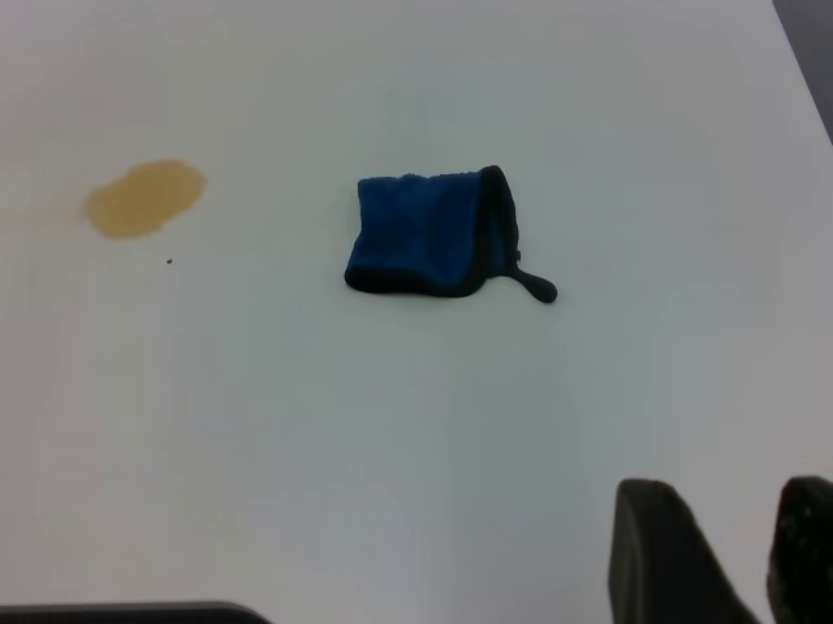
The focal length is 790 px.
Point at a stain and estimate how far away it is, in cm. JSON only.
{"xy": [128, 208], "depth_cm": 61.4}
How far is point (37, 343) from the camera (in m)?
0.549
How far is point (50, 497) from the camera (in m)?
0.489
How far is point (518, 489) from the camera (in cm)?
48.3
